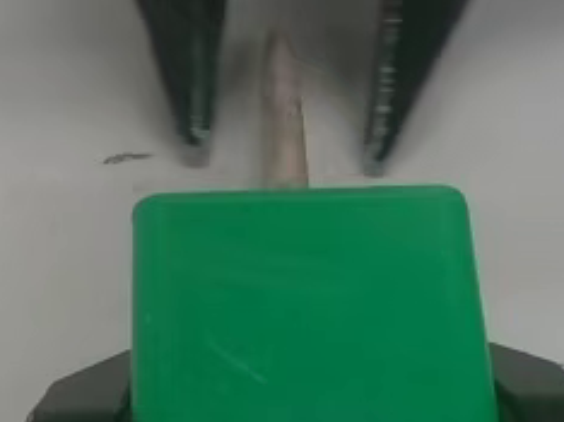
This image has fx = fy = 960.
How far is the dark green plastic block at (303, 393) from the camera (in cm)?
7.5
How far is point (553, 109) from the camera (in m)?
0.116
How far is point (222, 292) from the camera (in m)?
0.078
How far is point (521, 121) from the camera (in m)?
0.116
